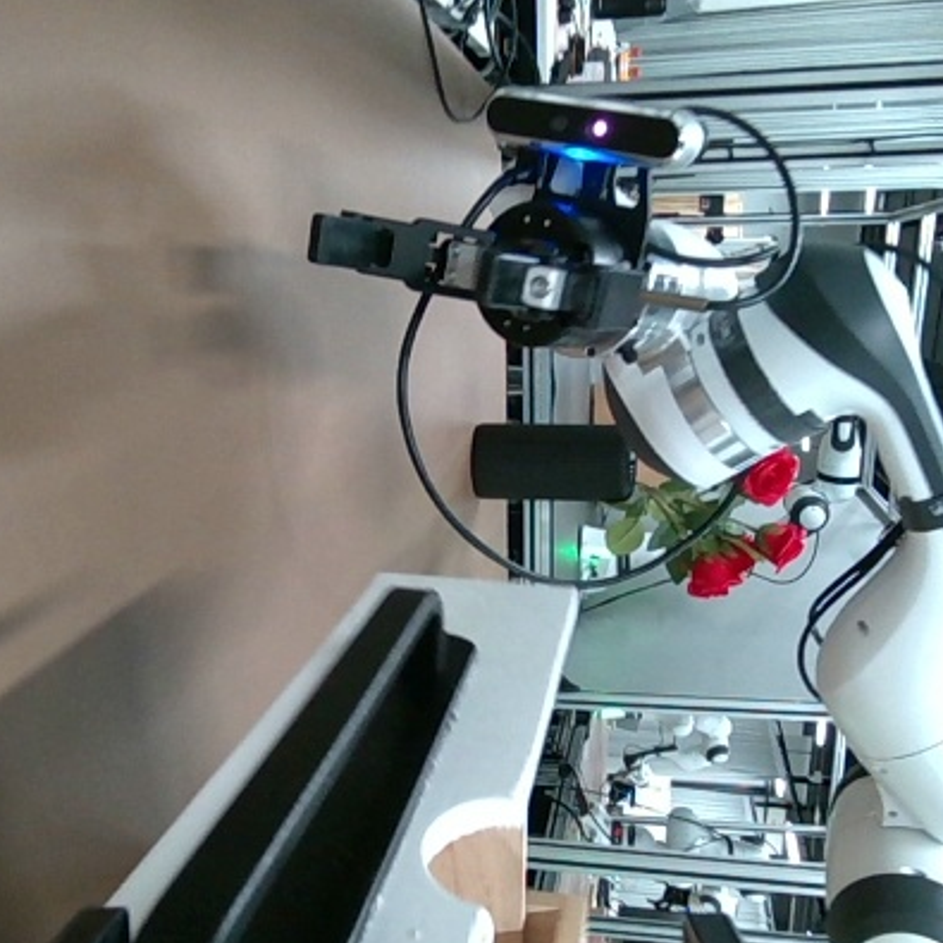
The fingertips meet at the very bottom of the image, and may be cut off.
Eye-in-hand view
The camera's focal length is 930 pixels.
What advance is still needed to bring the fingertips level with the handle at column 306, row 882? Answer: Around 0.9 centimeters to go.
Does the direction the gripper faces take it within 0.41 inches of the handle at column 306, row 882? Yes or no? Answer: No
